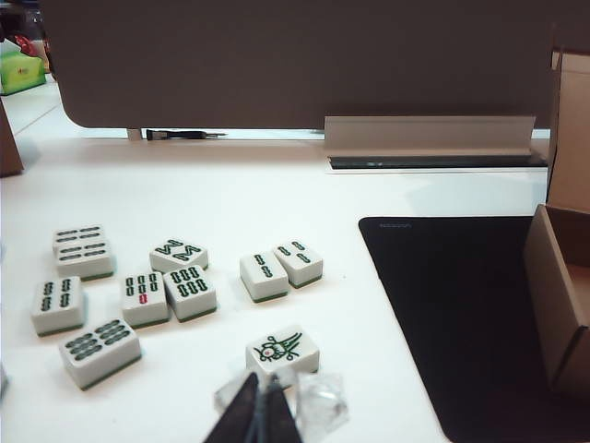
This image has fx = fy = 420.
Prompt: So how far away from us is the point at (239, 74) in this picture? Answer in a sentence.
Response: By my estimate, the point at (239, 74) is 69.0 centimetres from the camera.

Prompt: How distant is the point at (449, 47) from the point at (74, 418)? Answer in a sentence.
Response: The straight-line distance between the point at (74, 418) and the point at (449, 47) is 70.7 centimetres.

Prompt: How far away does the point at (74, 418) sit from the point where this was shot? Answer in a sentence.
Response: Relative to the camera, the point at (74, 418) sits at a depth of 26.6 centimetres.

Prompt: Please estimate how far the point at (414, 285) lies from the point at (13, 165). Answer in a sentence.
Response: Going straight from the point at (414, 285) to the point at (13, 165) covers 57.1 centimetres.

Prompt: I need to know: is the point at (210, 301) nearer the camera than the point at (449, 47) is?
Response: Yes

